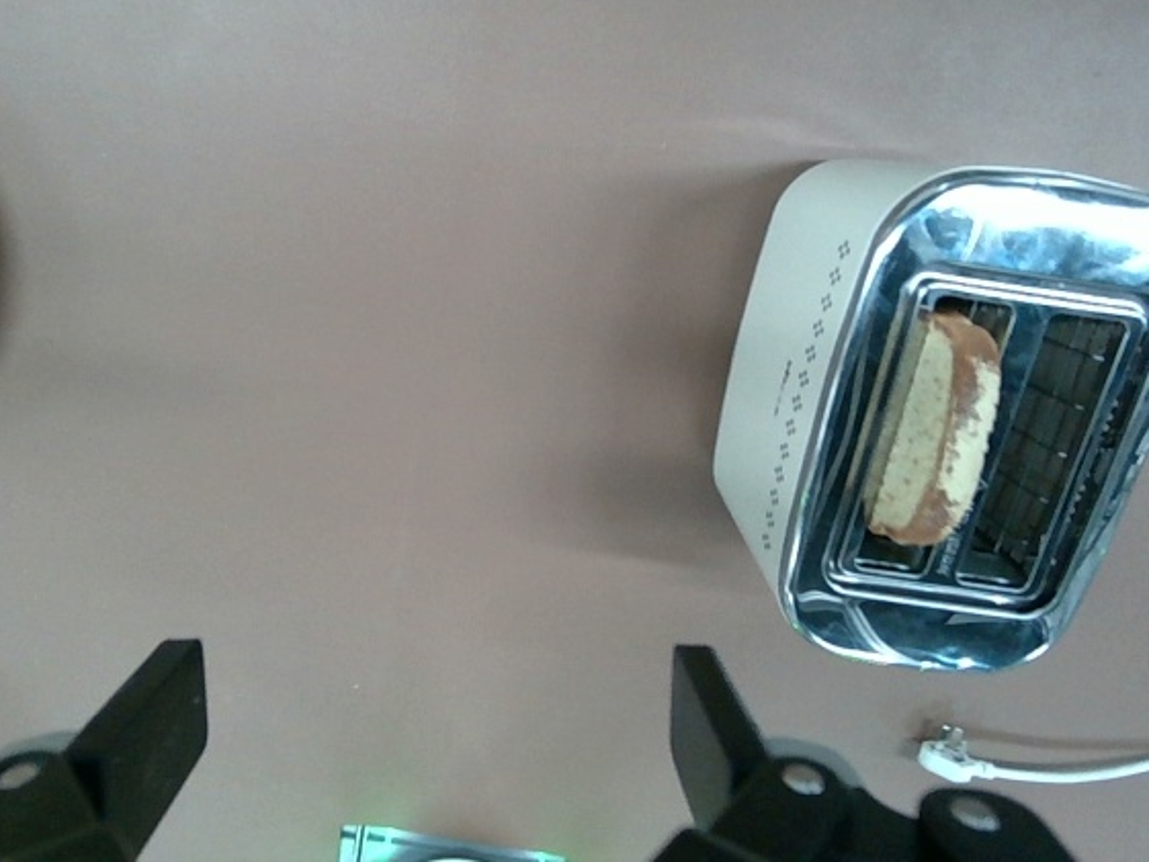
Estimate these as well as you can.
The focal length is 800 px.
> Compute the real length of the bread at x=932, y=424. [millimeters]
About 109 mm
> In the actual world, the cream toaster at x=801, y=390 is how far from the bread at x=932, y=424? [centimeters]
About 6.4 cm
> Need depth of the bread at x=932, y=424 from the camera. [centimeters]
About 35.2 cm
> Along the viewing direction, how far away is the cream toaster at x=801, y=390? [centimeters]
About 40.0 cm
